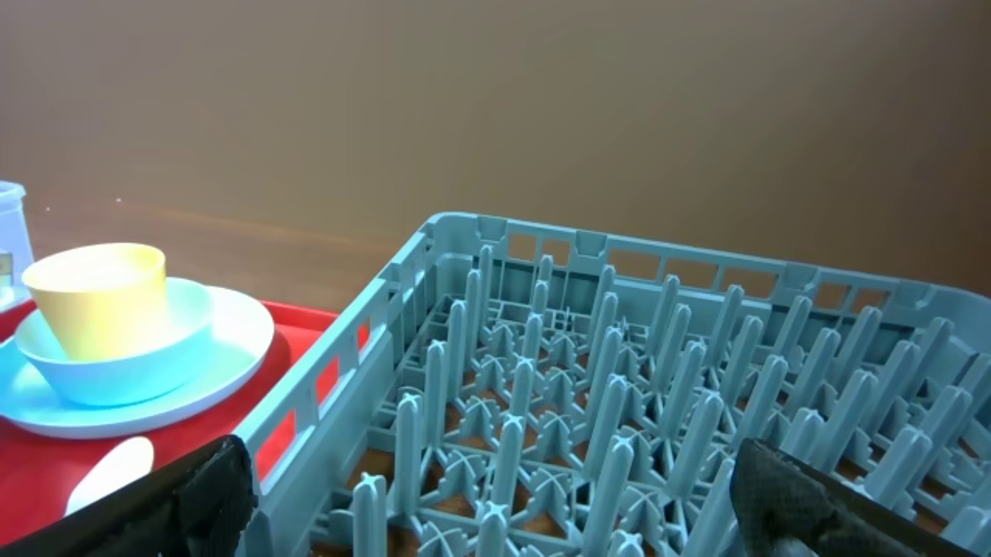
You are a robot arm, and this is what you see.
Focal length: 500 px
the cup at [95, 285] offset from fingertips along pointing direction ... 219 mm
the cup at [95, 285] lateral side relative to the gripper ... Left
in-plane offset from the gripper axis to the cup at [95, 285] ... Left by 259 mm; down by 69 mm
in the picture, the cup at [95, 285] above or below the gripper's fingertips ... Above
